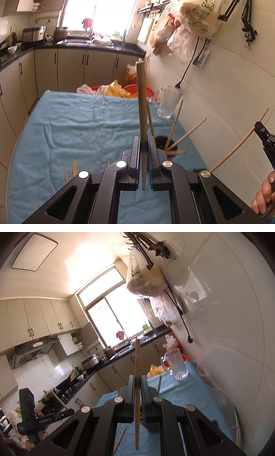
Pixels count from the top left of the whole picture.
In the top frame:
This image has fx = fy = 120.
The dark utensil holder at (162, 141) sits 35.2 cm from the camera.
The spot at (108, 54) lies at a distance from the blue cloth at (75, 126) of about 115.1 cm.
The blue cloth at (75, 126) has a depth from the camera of 40.7 cm.
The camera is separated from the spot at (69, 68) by 125.5 cm.
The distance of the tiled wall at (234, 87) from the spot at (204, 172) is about 55.0 cm.
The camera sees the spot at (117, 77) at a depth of 151.4 cm.
